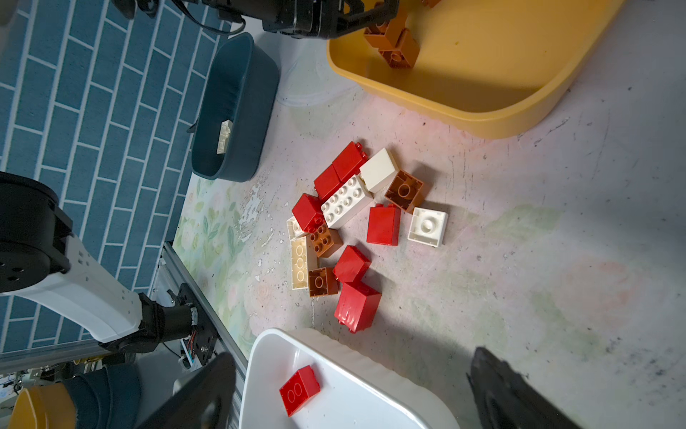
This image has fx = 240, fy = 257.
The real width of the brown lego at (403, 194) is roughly 0.04 m.
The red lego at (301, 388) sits 0.30 m from the camera.
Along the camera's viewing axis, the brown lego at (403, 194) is 0.26 m out.
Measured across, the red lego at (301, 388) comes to 0.03 m.
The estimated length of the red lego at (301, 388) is 0.05 m.
